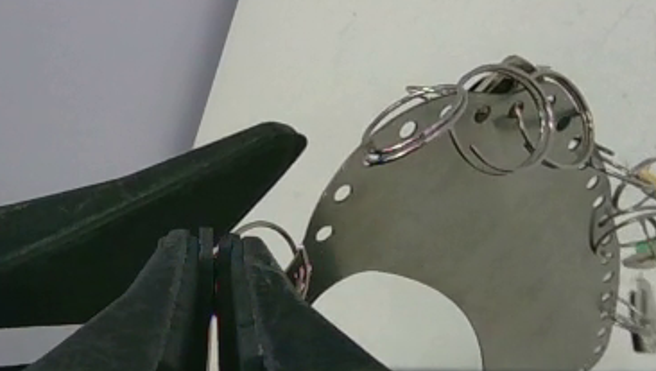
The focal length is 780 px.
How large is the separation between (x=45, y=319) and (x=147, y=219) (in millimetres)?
36

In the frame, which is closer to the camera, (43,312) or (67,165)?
(43,312)

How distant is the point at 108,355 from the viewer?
8.3 cm

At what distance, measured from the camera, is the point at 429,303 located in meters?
0.524

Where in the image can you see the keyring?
[506,260]

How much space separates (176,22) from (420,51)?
306 mm

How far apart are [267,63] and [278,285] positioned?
25.50 inches

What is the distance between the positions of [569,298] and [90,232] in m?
0.114

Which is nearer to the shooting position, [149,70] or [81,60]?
[81,60]

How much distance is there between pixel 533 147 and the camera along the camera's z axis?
0.178m

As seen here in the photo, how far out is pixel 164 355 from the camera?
0.276ft

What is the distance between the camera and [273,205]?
2.216 ft

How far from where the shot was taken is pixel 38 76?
2.298 ft

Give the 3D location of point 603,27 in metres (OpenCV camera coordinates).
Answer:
(0.164, -0.096, 0.488)

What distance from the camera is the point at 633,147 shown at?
1.490 feet

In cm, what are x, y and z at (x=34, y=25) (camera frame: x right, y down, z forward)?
(-27.3, -14.8, 69.1)

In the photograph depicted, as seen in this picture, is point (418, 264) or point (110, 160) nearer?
point (418, 264)

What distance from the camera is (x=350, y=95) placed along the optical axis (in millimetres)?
640
